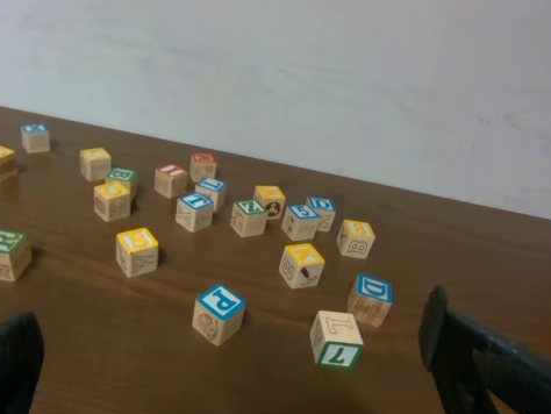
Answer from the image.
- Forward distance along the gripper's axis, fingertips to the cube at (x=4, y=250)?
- 7.5 in
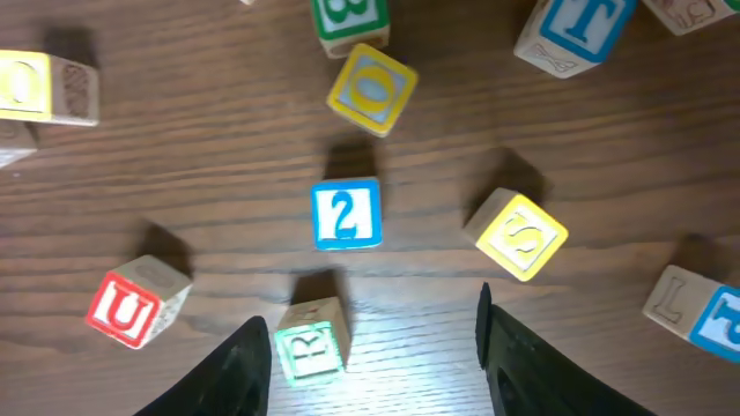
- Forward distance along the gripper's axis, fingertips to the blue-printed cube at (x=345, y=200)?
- 3.2 in
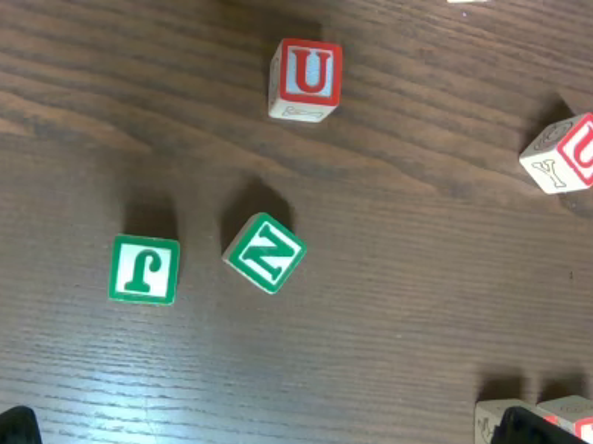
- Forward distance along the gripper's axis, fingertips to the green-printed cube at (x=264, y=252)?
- 5.4 in
